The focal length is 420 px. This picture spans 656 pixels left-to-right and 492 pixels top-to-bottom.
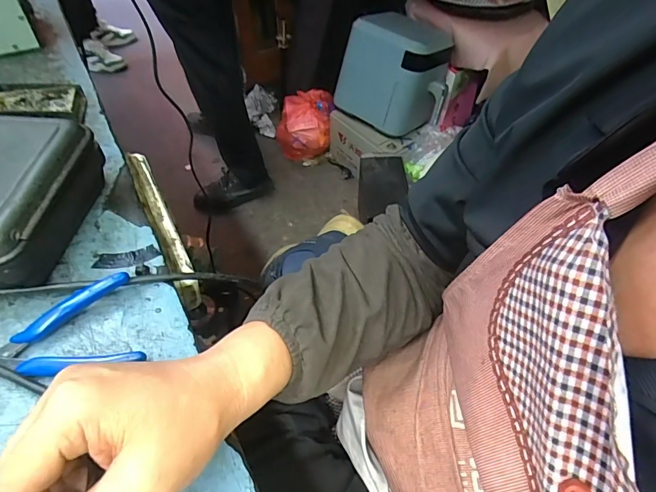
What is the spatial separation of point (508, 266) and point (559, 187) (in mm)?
53

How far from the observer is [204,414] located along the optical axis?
23.8 centimetres

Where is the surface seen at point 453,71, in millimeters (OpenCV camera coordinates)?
(448, -619, 1495)

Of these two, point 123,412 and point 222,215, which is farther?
point 222,215

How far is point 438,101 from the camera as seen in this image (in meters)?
1.419

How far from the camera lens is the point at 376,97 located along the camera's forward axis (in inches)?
54.80

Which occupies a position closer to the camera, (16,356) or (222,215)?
(16,356)

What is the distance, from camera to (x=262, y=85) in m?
2.161

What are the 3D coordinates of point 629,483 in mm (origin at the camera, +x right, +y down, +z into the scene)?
(102, 80, 142)

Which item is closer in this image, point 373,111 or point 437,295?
point 437,295

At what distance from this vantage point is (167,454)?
213 mm

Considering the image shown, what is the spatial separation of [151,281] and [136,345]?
0.195 feet

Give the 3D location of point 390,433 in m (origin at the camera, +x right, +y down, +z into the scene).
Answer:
(0.051, 0.152, 0.343)

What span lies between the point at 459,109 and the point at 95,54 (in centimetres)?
199.2

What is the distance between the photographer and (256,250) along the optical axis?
146.9 cm

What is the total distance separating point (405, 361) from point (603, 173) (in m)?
0.243

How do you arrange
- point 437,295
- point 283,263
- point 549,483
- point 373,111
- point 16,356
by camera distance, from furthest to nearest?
point 373,111 → point 283,263 → point 437,295 → point 16,356 → point 549,483

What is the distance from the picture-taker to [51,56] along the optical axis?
63.0 cm

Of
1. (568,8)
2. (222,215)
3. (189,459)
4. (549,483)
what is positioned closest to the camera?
(549,483)

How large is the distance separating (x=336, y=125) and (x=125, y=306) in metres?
1.406

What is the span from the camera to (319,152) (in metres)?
1.776

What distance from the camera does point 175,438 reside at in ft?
0.722

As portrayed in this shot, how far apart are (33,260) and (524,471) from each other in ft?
1.226
